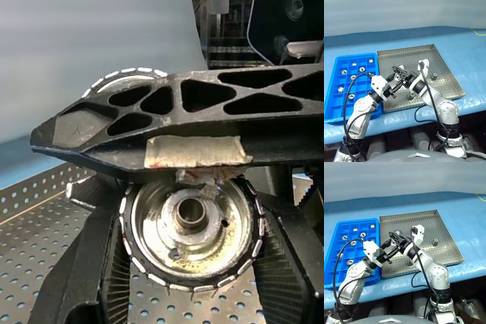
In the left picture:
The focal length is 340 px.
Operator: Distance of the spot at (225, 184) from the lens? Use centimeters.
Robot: Around 8.6 cm.
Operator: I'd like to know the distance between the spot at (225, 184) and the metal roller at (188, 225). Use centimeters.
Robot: I get 1.4 cm.
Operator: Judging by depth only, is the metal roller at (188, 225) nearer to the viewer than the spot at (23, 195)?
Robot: Yep.
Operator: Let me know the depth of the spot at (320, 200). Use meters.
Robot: Approximately 0.093 m.
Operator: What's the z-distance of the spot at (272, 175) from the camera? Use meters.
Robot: The spot at (272, 175) sits about 0.098 m away.
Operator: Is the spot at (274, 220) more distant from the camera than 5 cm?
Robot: Yep.
